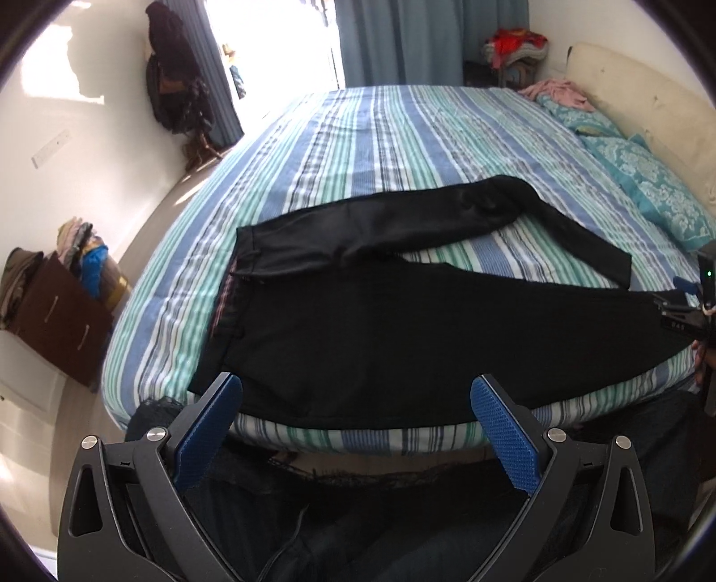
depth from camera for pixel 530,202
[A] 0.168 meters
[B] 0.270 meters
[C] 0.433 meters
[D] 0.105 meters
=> C
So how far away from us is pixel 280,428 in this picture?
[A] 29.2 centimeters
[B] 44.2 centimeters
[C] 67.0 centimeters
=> A
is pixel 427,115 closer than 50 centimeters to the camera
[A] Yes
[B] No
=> B
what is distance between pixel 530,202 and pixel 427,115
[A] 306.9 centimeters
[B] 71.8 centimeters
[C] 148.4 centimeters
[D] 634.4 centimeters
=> B
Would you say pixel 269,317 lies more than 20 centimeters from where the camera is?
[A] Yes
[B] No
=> A
